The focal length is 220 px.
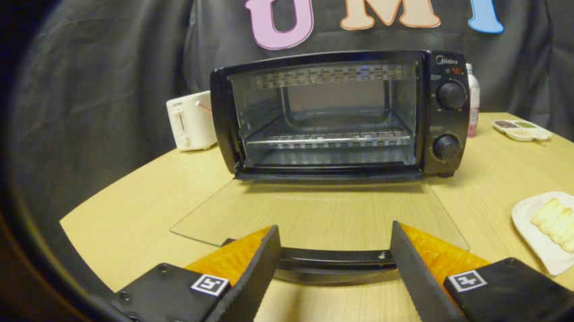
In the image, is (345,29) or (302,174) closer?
(302,174)

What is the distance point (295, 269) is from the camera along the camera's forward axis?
0.15 metres

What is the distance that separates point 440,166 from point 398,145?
79 mm

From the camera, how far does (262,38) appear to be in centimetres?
71.7

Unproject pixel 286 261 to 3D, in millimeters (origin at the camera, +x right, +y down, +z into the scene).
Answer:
(-5, 89, 156)

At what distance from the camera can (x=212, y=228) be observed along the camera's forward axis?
26.7 centimetres

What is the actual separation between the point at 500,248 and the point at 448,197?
115 mm

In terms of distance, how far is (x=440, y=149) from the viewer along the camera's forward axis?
0.23 meters

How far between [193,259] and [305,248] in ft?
0.44

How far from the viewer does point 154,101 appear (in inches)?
31.34

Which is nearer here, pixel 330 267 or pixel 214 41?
pixel 330 267

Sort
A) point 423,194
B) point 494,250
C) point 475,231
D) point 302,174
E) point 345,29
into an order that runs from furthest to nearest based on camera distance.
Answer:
point 345,29 > point 302,174 > point 423,194 > point 475,231 > point 494,250

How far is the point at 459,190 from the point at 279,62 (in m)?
0.31

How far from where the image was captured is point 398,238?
12.0cm

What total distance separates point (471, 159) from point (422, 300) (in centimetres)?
36.2

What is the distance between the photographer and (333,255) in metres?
0.15

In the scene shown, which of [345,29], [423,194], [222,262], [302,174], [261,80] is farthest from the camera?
[345,29]

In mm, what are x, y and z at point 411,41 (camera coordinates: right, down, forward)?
(383, -449, 530)

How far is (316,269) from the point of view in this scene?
0.15 m

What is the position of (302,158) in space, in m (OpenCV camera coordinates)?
(0.024, -0.004, 0.341)

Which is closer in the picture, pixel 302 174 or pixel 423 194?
pixel 423 194

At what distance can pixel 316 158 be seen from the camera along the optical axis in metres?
0.34

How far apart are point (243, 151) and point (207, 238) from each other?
0.15 meters
